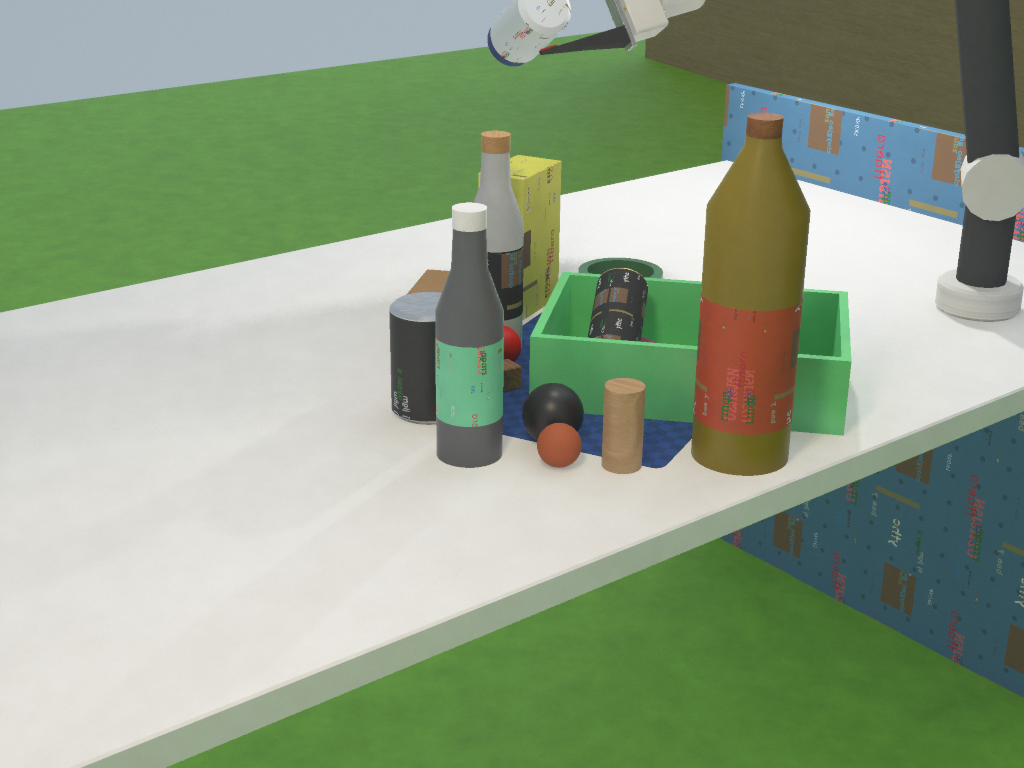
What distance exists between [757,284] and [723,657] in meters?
1.111

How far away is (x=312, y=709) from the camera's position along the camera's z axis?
83.35 inches

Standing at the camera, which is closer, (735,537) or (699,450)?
(699,450)

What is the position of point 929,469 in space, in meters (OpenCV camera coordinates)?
(0.611, 0.125, 2.199)

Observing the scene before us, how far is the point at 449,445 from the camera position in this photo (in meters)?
1.336

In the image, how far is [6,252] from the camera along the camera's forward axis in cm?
402.7

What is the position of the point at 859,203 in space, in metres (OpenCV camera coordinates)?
(0.497, -0.258, 2.151)

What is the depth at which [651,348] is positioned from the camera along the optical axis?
141.3cm

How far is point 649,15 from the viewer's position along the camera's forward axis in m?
1.788

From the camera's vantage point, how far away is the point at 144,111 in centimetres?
562.4

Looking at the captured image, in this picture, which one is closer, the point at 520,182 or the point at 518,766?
the point at 520,182

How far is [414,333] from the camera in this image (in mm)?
1385

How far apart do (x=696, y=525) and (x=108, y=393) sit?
0.608 meters

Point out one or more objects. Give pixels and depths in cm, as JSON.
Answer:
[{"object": "bottle", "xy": [750, 308], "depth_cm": 127.0}]

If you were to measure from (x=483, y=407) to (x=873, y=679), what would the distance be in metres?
1.121

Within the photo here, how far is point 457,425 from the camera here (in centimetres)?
132.4

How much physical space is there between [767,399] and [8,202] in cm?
364.8

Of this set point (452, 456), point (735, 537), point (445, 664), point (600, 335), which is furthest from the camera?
point (735, 537)
